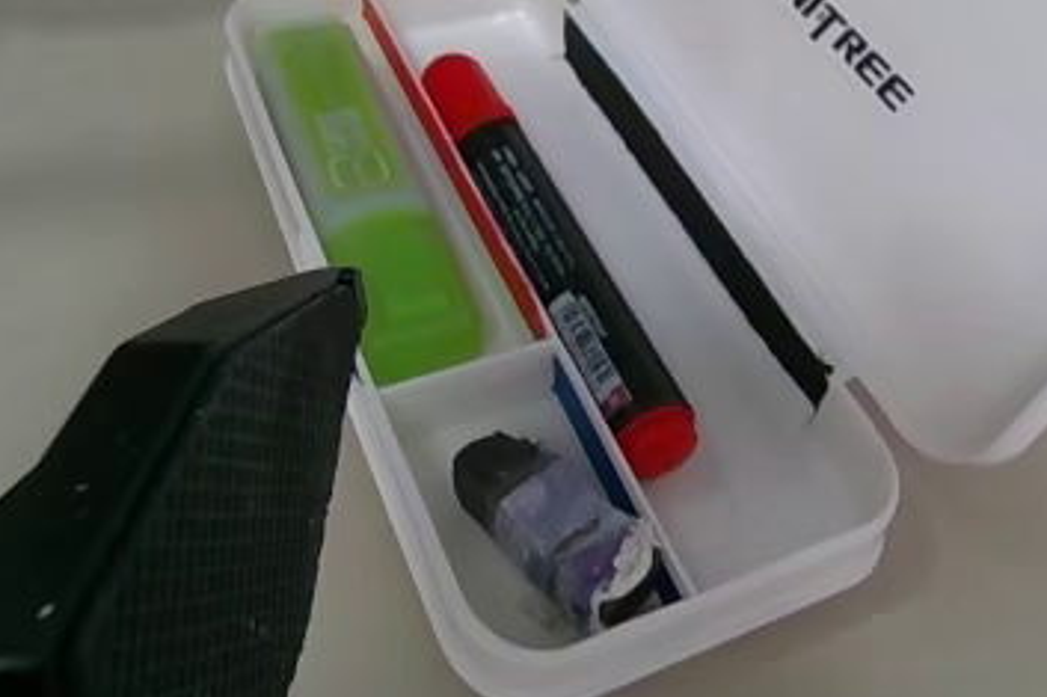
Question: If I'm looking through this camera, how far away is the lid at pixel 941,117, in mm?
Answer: 220 millimetres

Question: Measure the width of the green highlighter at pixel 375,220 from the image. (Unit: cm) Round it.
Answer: 2 centimetres

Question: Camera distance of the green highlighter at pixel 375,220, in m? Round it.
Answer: 0.24 metres

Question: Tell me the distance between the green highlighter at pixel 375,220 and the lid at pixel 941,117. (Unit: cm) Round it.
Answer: 11 centimetres

